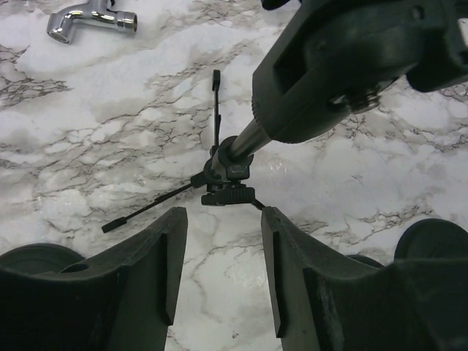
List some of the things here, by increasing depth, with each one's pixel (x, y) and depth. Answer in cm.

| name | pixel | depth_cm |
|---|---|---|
| dark green round object | [38, 258] | 25.8 |
| chrome faucet | [61, 27] | 27.2 |
| dark green round object | [428, 238] | 33.1 |

